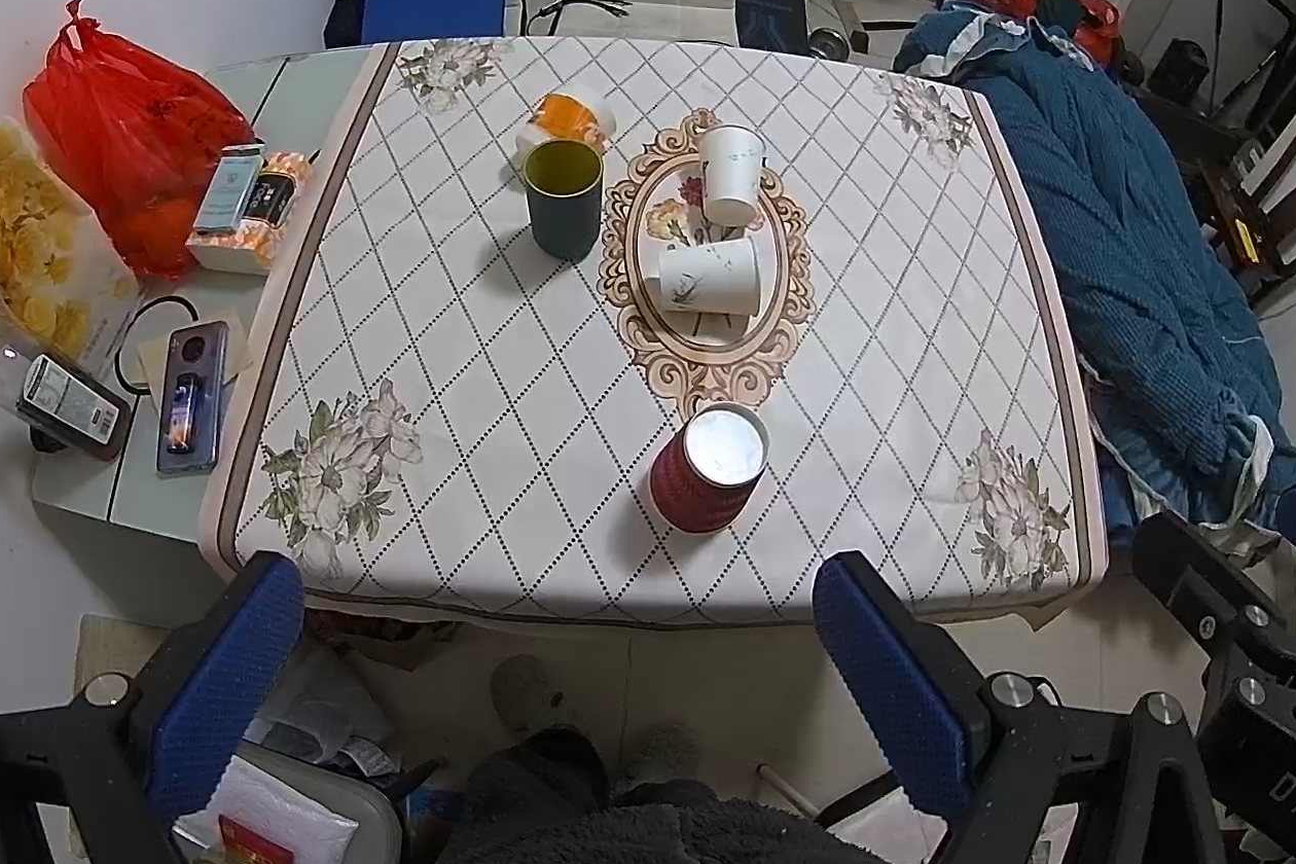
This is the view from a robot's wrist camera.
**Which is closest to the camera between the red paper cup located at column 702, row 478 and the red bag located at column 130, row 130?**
The red paper cup is closer.

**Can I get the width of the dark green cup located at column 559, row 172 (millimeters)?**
I'd put it at 64 millimeters.

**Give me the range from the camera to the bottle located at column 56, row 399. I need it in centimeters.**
44.5 centimeters or so.

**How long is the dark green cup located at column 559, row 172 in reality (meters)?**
Looks like 0.111 meters.

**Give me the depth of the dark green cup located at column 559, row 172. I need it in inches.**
The camera is 21.8 inches from the dark green cup located at column 559, row 172.

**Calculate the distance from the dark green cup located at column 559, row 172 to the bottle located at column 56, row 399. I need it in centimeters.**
Roughly 51.6 centimeters in a straight line.

